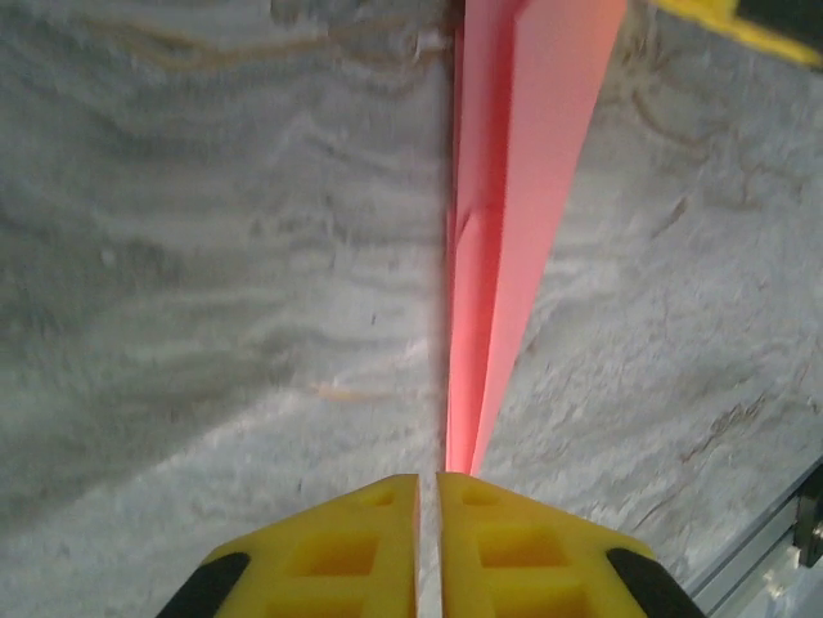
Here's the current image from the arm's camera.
In the pointing direction, the distance still to close between the jaws and the slim salmon-pink paper plane is 7.8 cm.
For the TCP to aim directly at the slim salmon-pink paper plane, the required in-plane correction is 2.7 cm to the right and 7.5 cm up.
